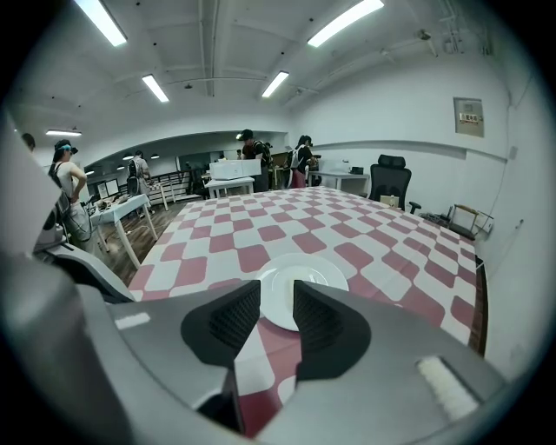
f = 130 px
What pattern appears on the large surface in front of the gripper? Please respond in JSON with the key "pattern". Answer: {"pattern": "checkered"}
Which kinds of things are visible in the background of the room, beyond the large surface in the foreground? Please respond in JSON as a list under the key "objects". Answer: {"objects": ["people", "office chair", "tables", "ceiling lights", "rectangular panel on the wall"]}
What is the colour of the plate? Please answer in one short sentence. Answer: The plate is white.
is the camera less than 0.1 m away from the plate at 320,271 Answer: No
